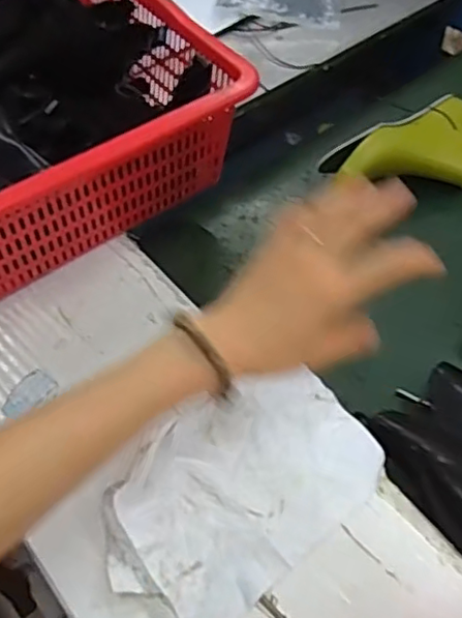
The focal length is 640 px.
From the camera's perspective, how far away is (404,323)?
0.654 meters

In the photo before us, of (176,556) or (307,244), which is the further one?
(176,556)

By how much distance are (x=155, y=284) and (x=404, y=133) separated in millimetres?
342

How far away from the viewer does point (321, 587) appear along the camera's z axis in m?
0.476

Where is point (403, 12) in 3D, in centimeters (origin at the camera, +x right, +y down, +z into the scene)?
(26.5, -45.3, 95.3)

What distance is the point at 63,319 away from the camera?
2.040 feet

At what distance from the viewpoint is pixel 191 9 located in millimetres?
916

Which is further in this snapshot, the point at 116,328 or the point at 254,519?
the point at 116,328

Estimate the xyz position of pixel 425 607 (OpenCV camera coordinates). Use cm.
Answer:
(13.7, 20.9, 46.1)

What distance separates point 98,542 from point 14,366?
7.39 inches

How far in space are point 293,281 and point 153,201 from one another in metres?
0.280

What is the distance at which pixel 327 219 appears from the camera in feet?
1.449

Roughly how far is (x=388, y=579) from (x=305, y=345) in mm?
188

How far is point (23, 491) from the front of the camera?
0.366 meters

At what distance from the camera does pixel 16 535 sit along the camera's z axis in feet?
1.235

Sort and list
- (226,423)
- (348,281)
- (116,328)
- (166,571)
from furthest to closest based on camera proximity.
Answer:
(116,328) → (226,423) → (166,571) → (348,281)

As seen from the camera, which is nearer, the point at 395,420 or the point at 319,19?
the point at 395,420

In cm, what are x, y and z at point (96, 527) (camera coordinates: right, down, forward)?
(-10.3, 16.8, 50.9)

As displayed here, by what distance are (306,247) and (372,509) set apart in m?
0.215

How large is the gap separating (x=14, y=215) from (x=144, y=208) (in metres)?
0.152

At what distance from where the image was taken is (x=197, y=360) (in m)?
0.412

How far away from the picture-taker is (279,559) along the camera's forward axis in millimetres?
483

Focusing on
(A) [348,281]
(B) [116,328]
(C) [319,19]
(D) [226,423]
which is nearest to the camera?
(A) [348,281]
